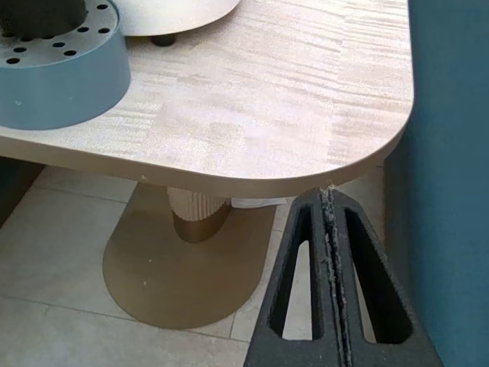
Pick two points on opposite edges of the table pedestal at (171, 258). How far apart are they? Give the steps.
Actual size ~ 39.3 cm
Endpoints: (106, 247), (260, 274)
Size in pixels = sqrt((260 - 106)**2 + (274 - 247)**2) = 156 px
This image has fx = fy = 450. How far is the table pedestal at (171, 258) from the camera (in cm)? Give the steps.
Depth = focal length * actual size / size in pixels = 450 * 39.3 / 156 = 113.4 cm
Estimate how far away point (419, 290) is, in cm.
64.8
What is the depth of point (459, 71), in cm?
96.3
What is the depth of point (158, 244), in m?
1.150
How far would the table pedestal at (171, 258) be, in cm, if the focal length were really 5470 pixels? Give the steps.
Depth = focal length * actual size / size in pixels = 5470 * 39.3 / 156 = 1378.0 cm
